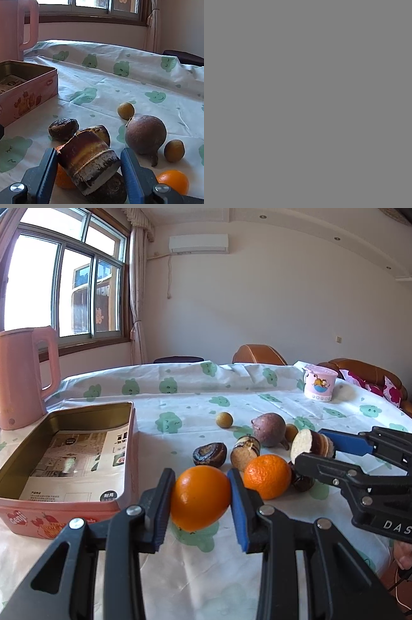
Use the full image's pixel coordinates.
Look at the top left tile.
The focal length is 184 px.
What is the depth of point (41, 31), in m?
1.32
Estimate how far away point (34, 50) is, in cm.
57.9
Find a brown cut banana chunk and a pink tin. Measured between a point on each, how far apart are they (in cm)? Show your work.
Brown cut banana chunk: at (88, 159), depth: about 10.5 cm
Pink tin: at (13, 105), depth: about 24.8 cm
Offset in the image plane: about 11.0 cm
Depth offset = 24.8 - 10.5 = 14.3 cm
Distance = sqrt(offset in the image plane^2 + depth offset^2) = sqrt(11.0^2 + 14.3^2) = 18.0 cm
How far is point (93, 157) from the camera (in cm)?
10.5
